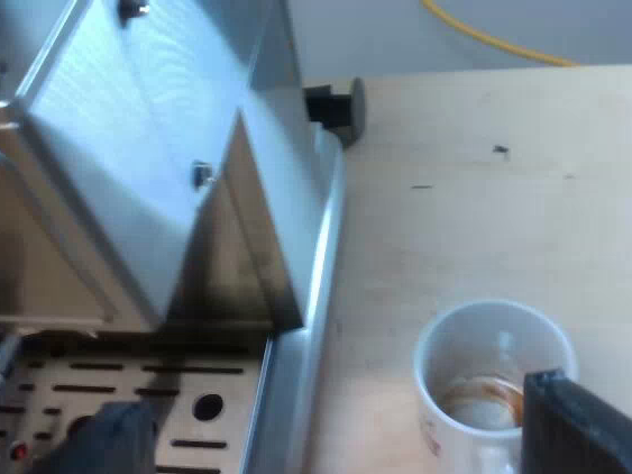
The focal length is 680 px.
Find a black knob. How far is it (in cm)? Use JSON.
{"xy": [336, 106], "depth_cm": 58.3}
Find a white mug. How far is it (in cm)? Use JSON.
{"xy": [479, 337], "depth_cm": 40.1}
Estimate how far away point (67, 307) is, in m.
0.227
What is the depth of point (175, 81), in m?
0.248
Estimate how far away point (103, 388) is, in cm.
42.9
